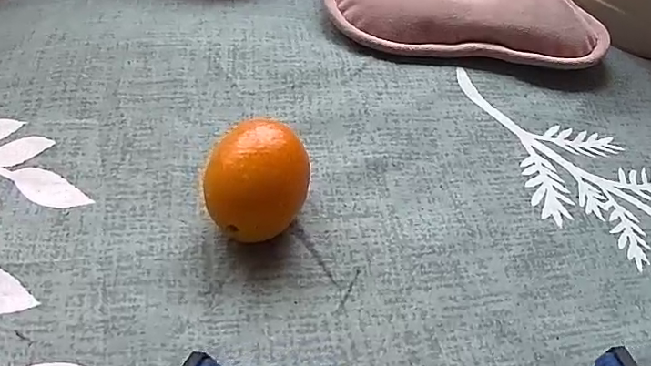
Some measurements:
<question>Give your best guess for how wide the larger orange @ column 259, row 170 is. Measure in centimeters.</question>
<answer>My estimate is 4 centimeters.</answer>
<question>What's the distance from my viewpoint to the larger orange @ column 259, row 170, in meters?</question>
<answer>Its depth is about 0.18 meters.</answer>
